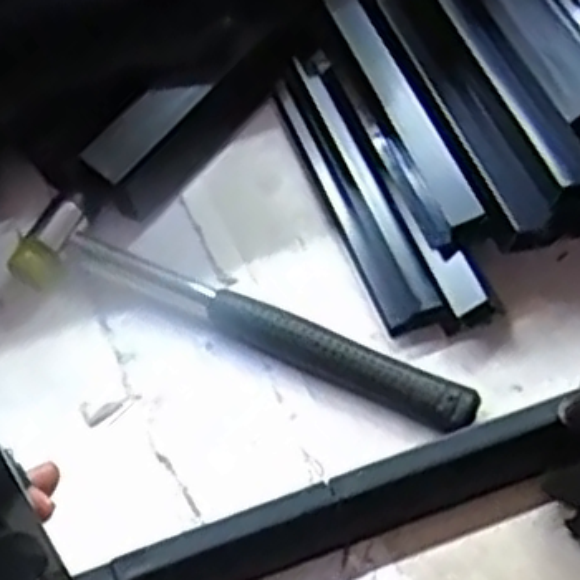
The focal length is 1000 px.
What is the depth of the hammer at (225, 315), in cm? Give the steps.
Edge pixels: (31, 226), (451, 432)
Actual span across the view ≈ 23.1 cm
Span in the image = √((451 - 31)² + (432 - 226)²) = 468 px
Distance from the camera = focal length × actual span / span in the image = 1000 × 23.1 / 468 = 49.4 cm
